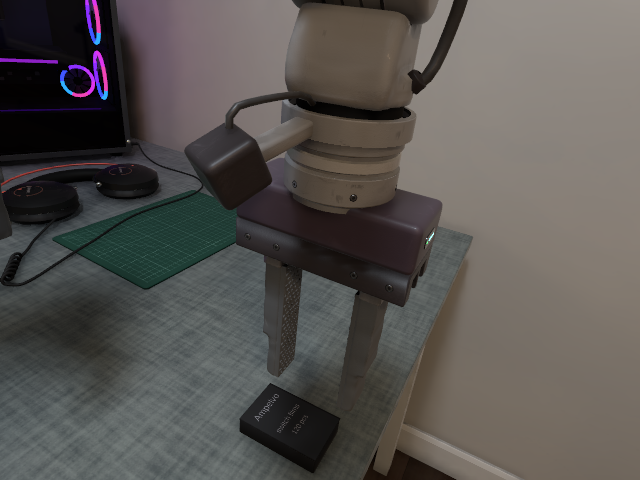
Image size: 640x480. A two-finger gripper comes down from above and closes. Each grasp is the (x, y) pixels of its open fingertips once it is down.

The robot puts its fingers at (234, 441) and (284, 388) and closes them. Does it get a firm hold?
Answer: Yes

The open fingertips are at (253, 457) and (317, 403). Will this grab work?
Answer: Yes

